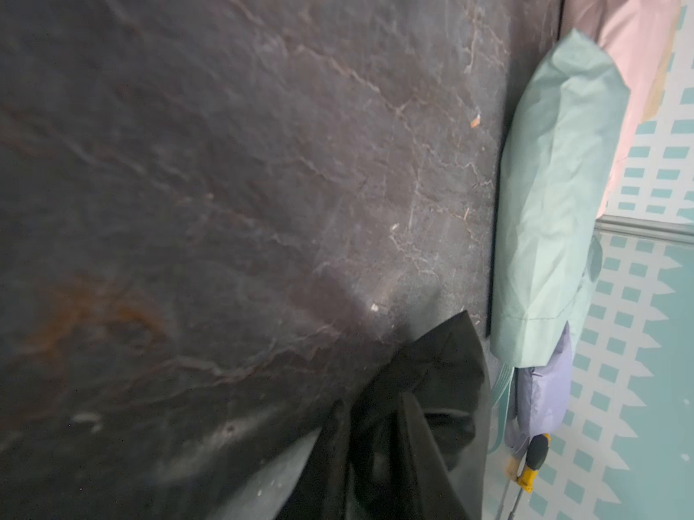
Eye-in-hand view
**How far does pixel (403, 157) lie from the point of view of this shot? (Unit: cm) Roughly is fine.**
Roughly 10 cm from the viewpoint.

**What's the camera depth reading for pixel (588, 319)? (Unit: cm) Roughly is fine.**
I'd estimate 66 cm.

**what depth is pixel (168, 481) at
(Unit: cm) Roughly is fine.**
Depth: 7 cm.

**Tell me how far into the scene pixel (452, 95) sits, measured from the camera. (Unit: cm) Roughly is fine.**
11 cm.

